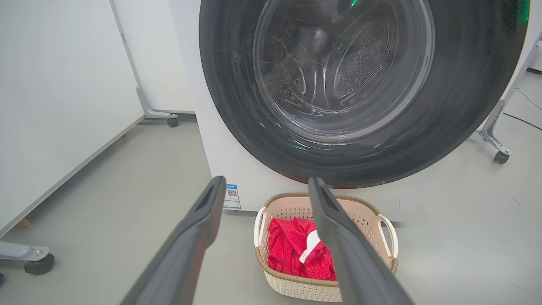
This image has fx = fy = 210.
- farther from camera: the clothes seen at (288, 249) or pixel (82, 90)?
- Pixel (82, 90).
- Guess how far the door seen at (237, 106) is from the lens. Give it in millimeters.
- Approx. 414 mm.
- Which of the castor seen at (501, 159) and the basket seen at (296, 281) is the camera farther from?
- The castor.
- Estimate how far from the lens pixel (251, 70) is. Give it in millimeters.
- Approx. 407 mm.
